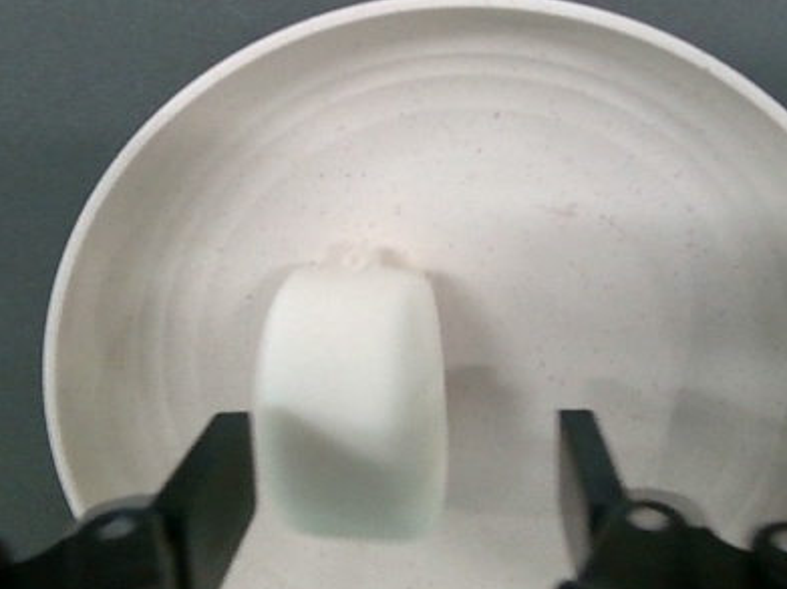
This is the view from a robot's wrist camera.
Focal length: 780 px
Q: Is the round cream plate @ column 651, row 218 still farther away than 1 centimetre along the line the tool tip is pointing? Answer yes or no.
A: yes
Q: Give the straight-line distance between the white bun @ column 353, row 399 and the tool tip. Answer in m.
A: 0.026 metres in a straight line.
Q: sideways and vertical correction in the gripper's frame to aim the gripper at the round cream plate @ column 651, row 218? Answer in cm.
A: You'd move 5.7 centimetres to the right and 5.2 centimetres up.
